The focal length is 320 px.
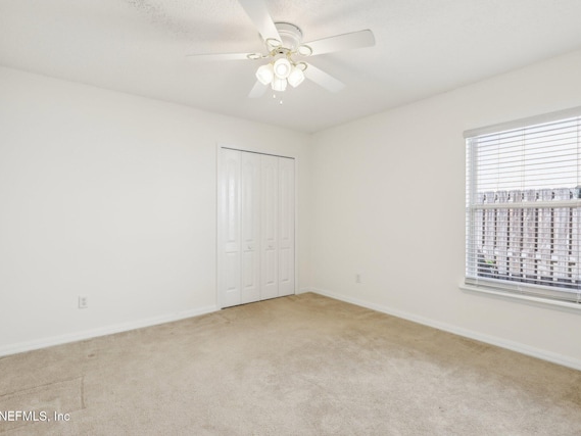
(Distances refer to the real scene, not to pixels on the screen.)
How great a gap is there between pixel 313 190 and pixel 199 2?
3.39m

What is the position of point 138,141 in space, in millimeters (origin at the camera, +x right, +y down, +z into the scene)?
(-1686, -848, 3458)

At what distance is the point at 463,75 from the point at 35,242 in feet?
14.1

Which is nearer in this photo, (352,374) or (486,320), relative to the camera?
(352,374)

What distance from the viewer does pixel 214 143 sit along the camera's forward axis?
404cm

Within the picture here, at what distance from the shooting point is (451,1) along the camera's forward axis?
6.51ft

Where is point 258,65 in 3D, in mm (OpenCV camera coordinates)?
(-279, -1335, 2762)

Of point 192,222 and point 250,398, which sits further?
point 192,222

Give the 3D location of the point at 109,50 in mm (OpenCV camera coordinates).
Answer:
(-1463, -1355, 2522)

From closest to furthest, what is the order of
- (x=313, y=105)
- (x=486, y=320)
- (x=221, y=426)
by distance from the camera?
1. (x=221, y=426)
2. (x=486, y=320)
3. (x=313, y=105)

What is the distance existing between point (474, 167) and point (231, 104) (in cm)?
274

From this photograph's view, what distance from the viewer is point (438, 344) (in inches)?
120

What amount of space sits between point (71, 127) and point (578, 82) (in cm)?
450

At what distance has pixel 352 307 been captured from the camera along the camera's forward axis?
4.22 metres

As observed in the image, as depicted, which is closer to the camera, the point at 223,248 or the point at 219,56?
the point at 219,56

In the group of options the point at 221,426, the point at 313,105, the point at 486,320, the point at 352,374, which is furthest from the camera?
the point at 313,105

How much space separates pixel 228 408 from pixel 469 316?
253 cm

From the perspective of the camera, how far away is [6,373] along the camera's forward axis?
2397 millimetres

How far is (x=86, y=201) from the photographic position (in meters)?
3.14

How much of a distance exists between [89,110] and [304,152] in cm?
294

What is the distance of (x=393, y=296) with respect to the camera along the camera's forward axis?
3931 millimetres

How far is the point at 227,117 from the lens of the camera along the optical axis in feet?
13.6

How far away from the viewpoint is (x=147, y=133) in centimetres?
352
